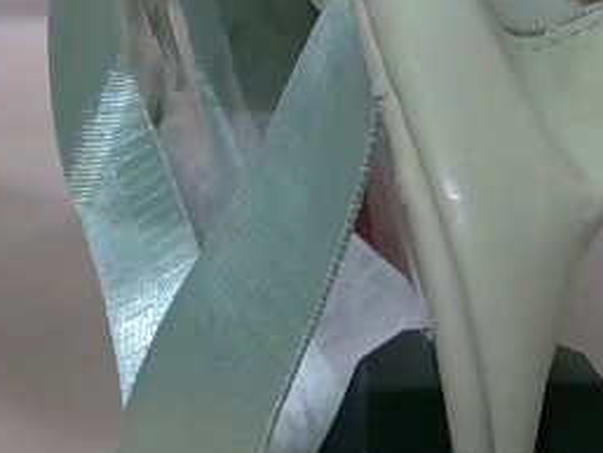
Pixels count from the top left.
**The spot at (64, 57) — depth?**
21.0 centimeters from the camera.

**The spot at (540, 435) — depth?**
6.9 centimeters from the camera.

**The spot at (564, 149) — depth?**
7.9 centimeters from the camera.

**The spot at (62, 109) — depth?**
20.9 centimeters from the camera.

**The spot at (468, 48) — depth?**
8.2 centimeters from the camera.

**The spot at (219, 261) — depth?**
12.4 centimeters from the camera.

